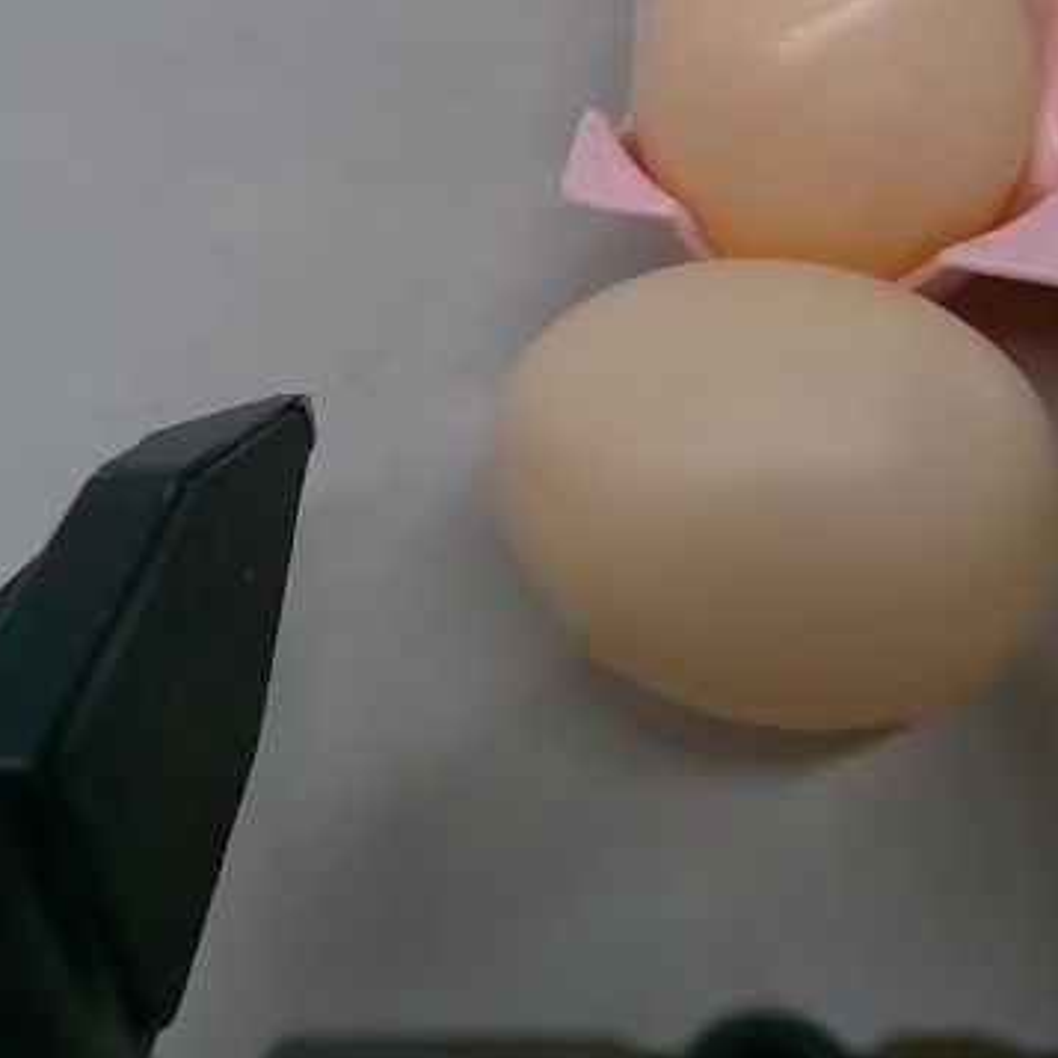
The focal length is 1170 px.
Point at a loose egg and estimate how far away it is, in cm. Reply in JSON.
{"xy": [783, 487], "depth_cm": 8.1}
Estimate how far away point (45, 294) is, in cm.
13.1
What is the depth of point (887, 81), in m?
0.095
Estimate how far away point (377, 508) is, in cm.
11.3
